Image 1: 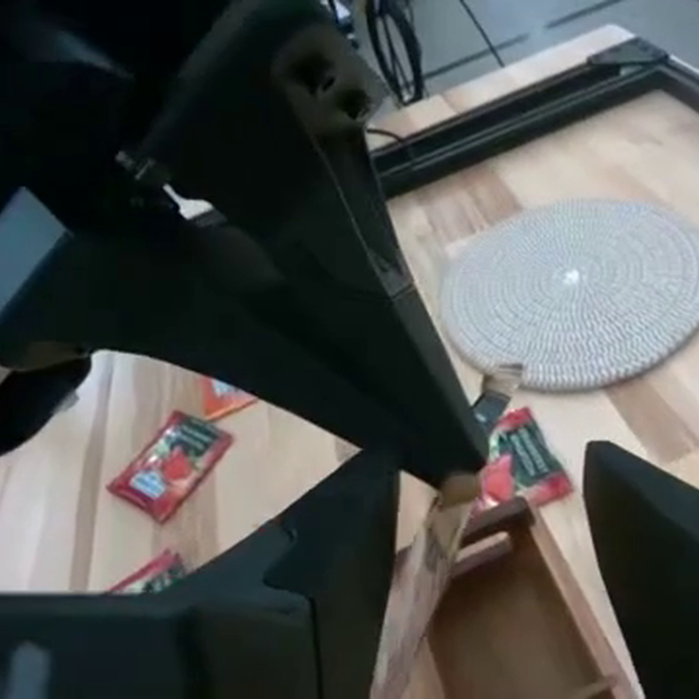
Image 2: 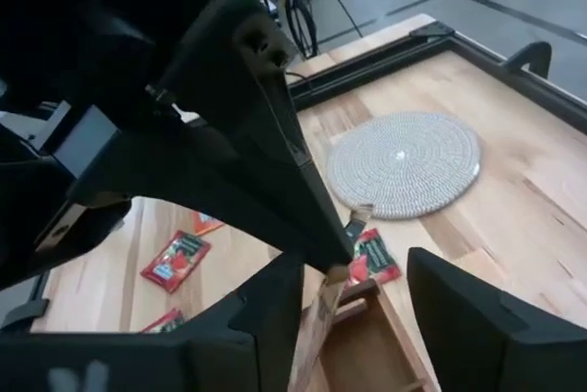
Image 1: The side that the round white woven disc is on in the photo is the right.
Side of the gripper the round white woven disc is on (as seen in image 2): right
